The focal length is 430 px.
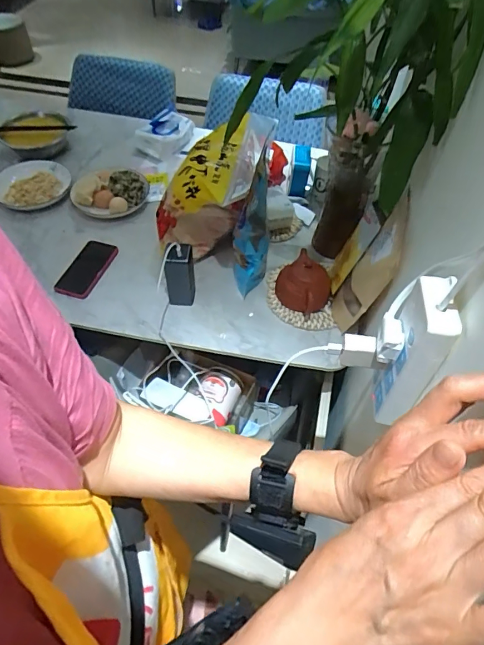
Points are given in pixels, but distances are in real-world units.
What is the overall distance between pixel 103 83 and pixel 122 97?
2.96 inches

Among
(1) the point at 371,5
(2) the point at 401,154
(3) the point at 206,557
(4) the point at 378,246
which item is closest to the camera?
(1) the point at 371,5

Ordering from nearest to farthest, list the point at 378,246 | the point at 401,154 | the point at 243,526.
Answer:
the point at 243,526
the point at 401,154
the point at 378,246

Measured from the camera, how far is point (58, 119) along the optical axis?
1.184 m

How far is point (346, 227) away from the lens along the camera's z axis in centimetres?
94.5

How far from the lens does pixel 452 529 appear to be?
0.233 m

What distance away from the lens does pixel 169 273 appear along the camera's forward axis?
2.668ft

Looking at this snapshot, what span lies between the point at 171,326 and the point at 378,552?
65.8cm

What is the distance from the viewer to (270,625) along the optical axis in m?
0.248

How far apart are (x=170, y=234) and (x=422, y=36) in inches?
20.89

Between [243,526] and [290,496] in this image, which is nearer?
[290,496]

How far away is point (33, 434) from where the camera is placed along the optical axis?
26.1 cm

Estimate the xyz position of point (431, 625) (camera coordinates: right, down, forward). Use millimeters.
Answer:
(99, 159, 223)

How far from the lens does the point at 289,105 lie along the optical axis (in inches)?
50.81

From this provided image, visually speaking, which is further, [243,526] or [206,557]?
[206,557]

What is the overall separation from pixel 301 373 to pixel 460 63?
60.4cm

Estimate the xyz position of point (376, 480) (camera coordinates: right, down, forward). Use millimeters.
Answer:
(90, 106, 286)

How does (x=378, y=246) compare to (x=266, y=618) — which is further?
(x=378, y=246)

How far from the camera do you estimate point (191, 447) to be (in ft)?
1.242

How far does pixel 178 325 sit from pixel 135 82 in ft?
3.121

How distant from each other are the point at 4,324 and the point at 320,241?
2.863ft

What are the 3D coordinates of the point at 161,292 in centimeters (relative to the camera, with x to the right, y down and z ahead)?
(-17.0, -6.3, 90.1)

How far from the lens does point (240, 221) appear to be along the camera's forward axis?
76.1 centimetres
